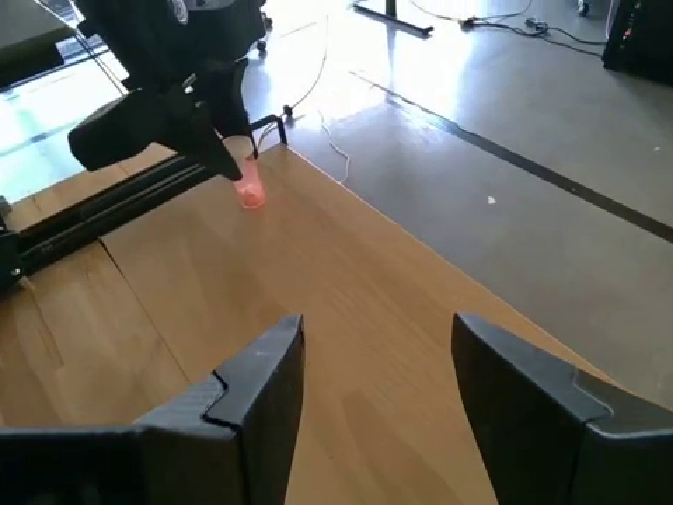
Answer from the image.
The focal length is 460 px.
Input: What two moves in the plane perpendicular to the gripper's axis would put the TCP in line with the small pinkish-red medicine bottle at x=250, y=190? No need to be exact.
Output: Shift 9 centimetres to the left and 4 centimetres down.
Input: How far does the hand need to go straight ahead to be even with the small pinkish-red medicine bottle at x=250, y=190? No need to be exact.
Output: I'd say 30 centimetres.
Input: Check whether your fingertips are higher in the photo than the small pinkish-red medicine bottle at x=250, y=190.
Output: No.
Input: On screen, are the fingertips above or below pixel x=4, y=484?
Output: In the picture, the fingertips are above pixel x=4, y=484.
